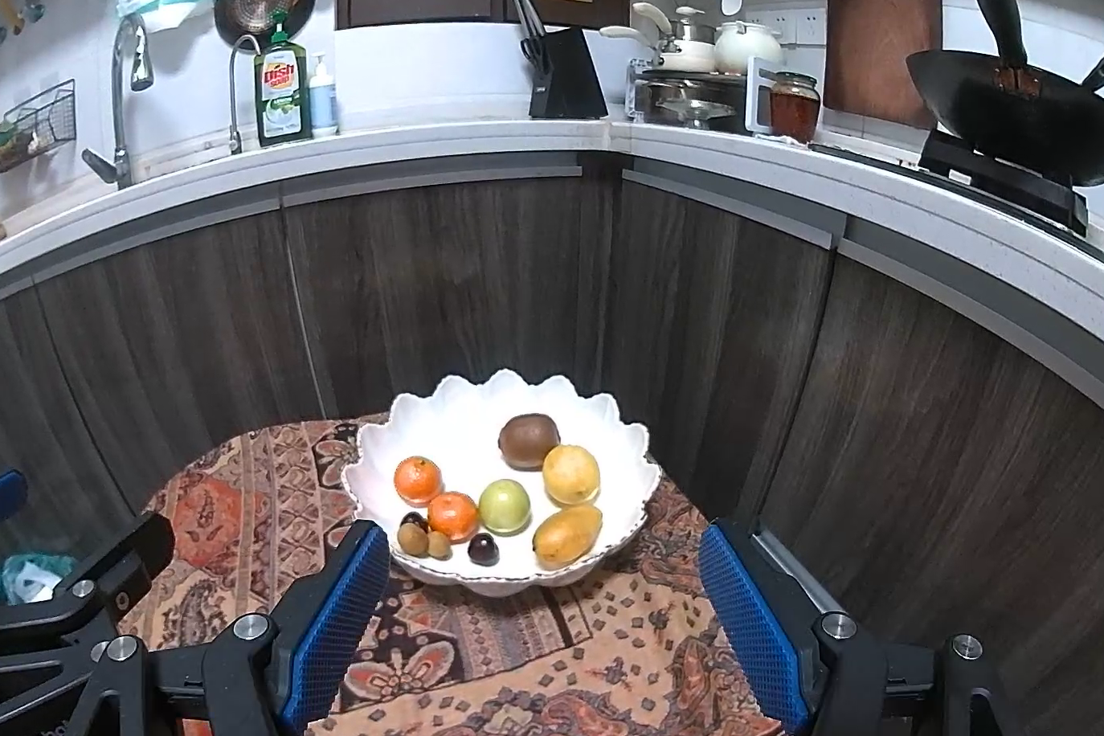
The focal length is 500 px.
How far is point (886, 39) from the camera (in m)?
0.558
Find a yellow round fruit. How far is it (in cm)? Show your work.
Position in the image: (569, 470)
Edges: (543, 478), (598, 471)
Apparent span = sqrt((598 - 543)**2 + (478 - 471)**2) = 55 px
Physical span ~ 5.1 cm
Distance = focal length * physical span / apparent span = 500 * 5.1 / 55 = 46.4 cm
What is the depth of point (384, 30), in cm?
83.4
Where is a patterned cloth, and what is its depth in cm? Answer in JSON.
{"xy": [582, 731], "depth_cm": 28.1}
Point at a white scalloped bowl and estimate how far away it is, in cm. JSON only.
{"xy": [453, 427], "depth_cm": 53.2}
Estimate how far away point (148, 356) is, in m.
0.511
